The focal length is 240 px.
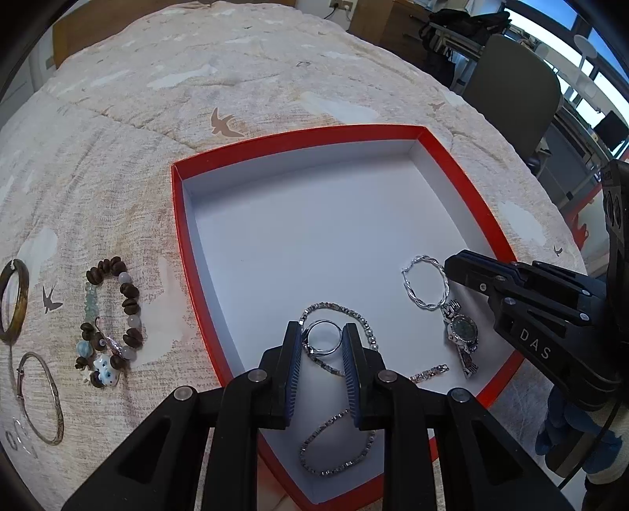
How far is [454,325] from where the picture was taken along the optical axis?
0.145m

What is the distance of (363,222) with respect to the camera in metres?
0.166

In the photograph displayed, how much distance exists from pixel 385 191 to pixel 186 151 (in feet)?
0.549

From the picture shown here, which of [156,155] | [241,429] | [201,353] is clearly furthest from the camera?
[156,155]

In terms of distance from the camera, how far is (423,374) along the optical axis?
0.131m

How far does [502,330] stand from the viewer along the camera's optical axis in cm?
8.9

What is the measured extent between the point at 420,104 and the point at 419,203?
9.94 inches

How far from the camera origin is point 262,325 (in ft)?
0.403

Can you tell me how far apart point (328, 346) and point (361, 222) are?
3.44 inches

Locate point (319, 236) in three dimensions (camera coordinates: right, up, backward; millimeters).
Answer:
(0, 20, -153)

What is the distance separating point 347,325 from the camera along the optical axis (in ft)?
0.378

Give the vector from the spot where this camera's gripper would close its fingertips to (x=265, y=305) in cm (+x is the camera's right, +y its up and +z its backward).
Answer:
(-2.9, 1.4, 0.3)

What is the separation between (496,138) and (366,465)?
20.51 inches

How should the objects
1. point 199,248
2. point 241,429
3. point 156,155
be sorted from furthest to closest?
point 156,155, point 199,248, point 241,429

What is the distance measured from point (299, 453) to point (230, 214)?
0.146 m

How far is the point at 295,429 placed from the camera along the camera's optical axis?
10.4cm

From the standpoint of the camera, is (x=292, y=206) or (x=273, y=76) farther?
(x=273, y=76)

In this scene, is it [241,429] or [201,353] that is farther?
[201,353]

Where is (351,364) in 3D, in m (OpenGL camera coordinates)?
(0.012, -0.037, -0.088)

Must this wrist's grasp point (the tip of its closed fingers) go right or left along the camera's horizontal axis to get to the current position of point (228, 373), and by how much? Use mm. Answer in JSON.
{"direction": "left", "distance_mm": 40}

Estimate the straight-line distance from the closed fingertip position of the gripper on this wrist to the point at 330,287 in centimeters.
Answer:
2.6

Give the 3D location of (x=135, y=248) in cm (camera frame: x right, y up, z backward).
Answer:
(-11.3, 1.2, -11.8)

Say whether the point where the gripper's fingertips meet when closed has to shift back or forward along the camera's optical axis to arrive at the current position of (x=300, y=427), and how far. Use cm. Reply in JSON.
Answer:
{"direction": "back", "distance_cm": 2.5}

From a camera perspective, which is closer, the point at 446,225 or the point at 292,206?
the point at 292,206

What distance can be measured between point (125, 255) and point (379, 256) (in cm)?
16.5

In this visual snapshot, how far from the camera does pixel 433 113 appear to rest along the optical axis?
11.88 inches

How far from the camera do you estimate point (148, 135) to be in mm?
164
